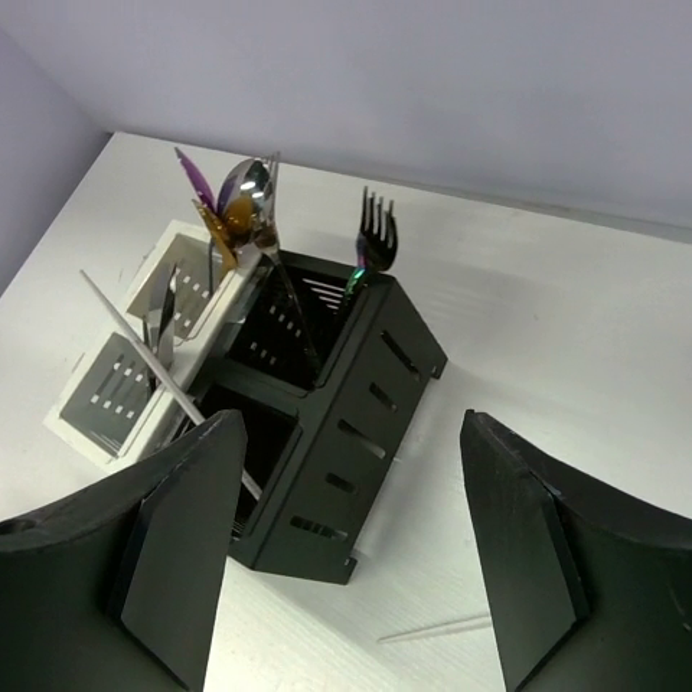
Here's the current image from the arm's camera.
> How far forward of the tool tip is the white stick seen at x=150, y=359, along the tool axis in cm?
13.0 cm
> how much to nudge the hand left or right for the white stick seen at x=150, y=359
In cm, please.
left by 11.9 cm
